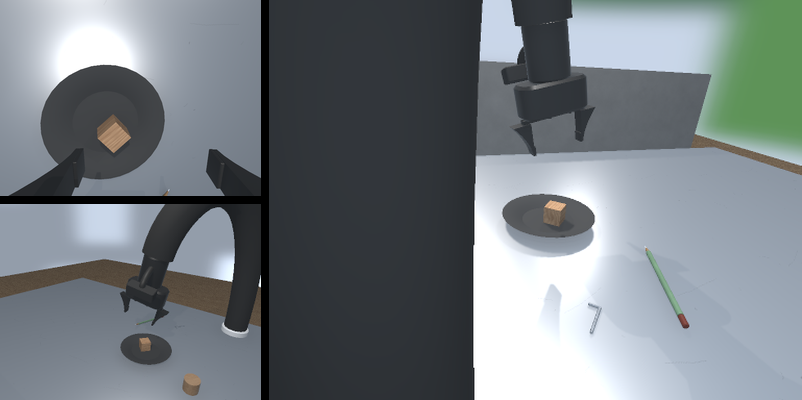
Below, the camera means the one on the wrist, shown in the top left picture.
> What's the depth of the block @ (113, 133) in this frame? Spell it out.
twenty centimetres
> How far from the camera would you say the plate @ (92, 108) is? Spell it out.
twenty-one centimetres
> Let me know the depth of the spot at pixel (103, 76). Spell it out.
twenty centimetres
